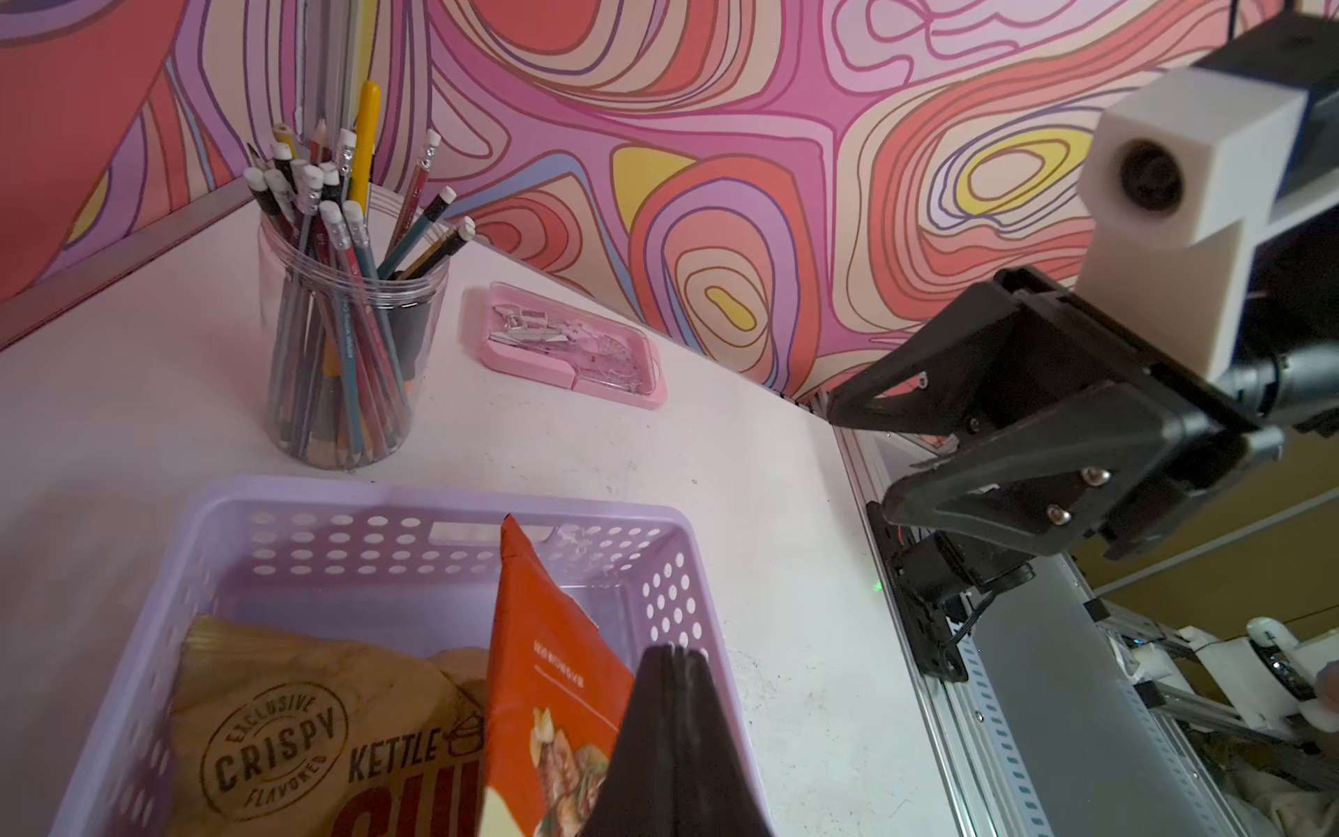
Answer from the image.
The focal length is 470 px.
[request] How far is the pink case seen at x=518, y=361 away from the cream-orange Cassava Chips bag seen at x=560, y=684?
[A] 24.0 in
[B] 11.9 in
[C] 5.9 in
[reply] B
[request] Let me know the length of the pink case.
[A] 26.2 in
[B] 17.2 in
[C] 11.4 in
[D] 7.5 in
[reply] D
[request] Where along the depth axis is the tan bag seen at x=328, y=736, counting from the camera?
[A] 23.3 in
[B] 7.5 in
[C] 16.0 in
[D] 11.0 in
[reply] B
